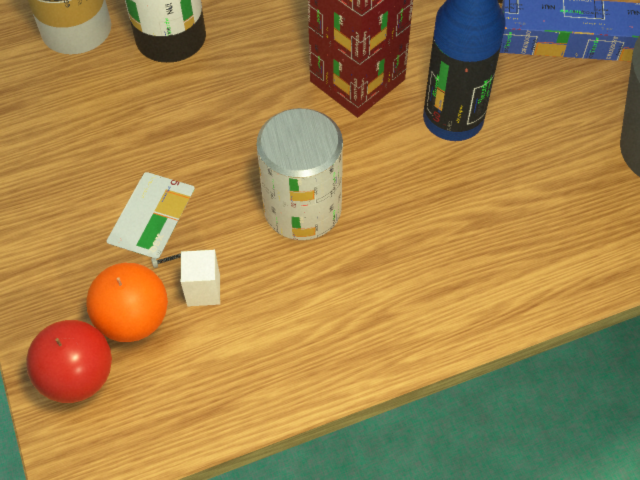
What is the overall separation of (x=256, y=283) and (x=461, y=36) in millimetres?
285

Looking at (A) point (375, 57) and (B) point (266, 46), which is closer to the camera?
(A) point (375, 57)

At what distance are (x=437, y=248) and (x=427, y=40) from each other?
0.258m

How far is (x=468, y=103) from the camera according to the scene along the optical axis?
900mm

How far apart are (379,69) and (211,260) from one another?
0.857ft

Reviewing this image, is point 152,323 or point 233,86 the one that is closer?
point 152,323

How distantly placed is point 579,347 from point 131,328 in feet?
3.665

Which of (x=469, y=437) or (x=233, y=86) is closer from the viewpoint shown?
(x=233, y=86)

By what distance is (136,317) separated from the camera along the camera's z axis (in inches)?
31.27

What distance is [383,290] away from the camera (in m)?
0.863

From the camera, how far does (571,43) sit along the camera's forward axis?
0.987 metres

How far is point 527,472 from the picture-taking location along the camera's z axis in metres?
1.599

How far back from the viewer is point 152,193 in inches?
36.20

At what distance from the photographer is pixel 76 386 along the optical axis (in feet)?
2.521

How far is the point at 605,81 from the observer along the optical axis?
98.8cm

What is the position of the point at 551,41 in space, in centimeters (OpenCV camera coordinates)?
(23.9, -20.5, 98.7)

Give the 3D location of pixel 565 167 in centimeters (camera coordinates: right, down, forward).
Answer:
(24.0, -7.1, 93.2)
